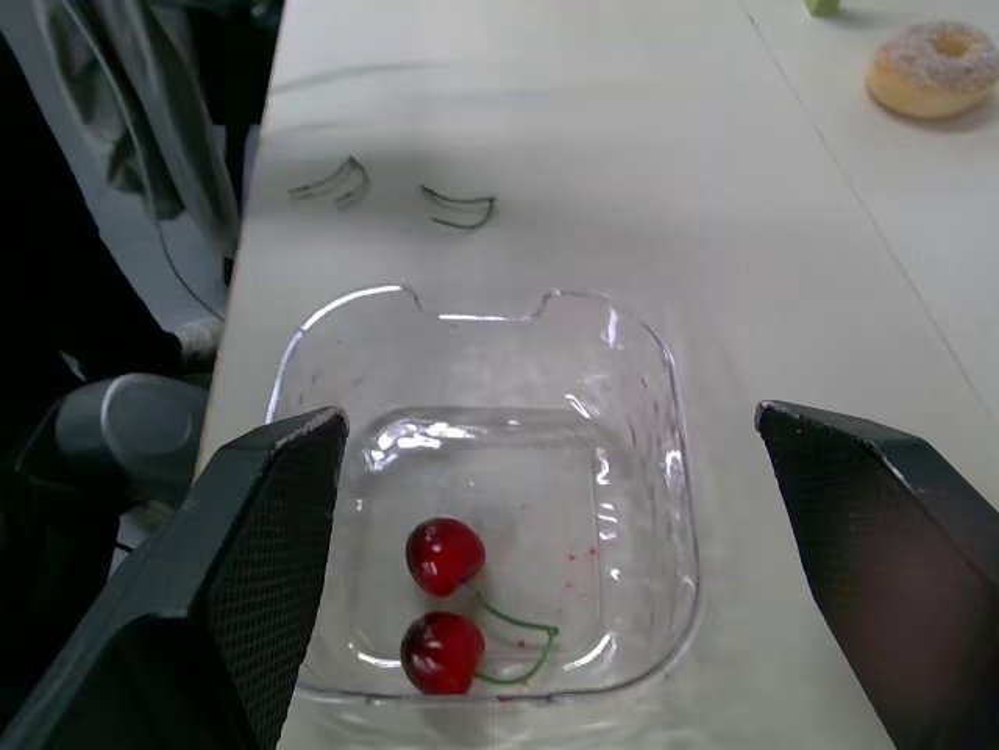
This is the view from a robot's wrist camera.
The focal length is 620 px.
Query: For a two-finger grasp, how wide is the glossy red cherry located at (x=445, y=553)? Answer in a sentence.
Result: It's about 2.8 centimeters across.
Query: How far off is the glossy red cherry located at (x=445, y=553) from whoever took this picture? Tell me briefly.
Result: Estimated at 23.8 centimeters.
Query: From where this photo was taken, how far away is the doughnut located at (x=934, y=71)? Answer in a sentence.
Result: The doughnut located at (x=934, y=71) sits about 40.9 centimeters away.
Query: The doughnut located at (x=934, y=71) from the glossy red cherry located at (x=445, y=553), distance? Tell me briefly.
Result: About 45.0 centimeters, straight-line.
